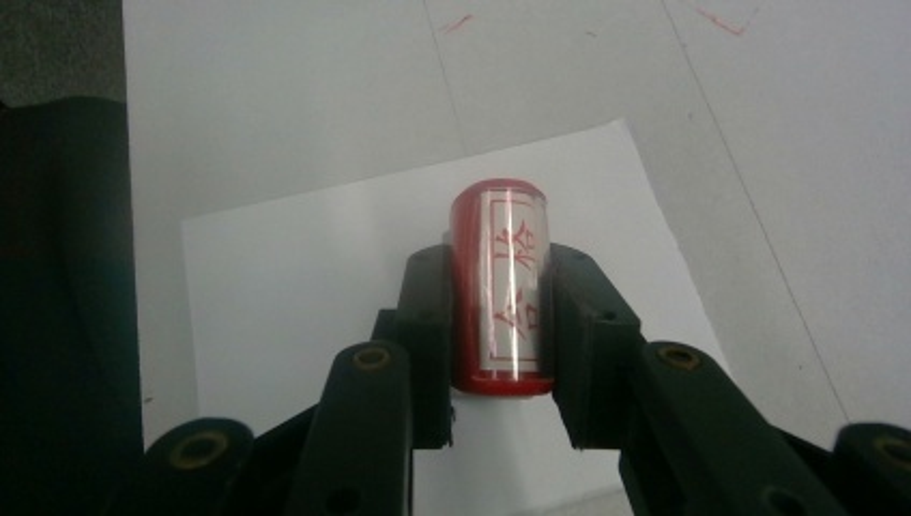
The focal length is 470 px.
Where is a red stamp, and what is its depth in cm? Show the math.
Position in the image: (501, 291)
Opposite edges: (497, 179), (505, 394)
Size in pixels = sqrt((505 - 497)^2 + (394 - 179)^2) = 215 px
Real size ≈ 4.4 cm
Depth = focal length * real size / size in pixels = 470 * 4.4 / 215 = 9.6 cm
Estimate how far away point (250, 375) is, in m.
0.132
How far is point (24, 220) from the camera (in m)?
0.204
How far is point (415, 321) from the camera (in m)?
0.076
